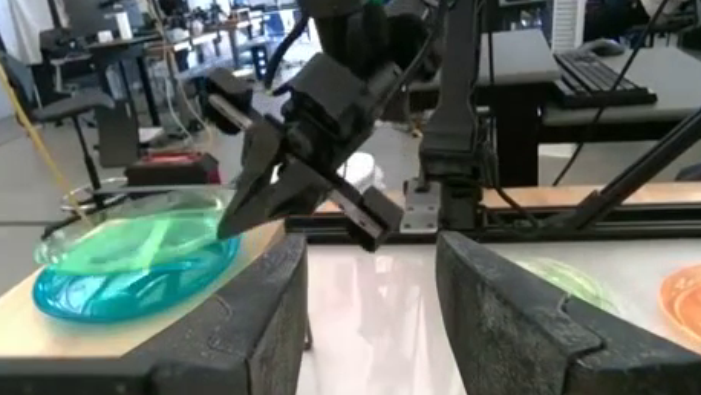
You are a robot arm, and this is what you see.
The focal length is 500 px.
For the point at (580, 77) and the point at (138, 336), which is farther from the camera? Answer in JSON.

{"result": "point at (580, 77)"}

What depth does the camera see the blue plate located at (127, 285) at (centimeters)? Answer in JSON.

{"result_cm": 34.6}

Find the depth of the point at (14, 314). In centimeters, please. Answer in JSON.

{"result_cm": 35.2}

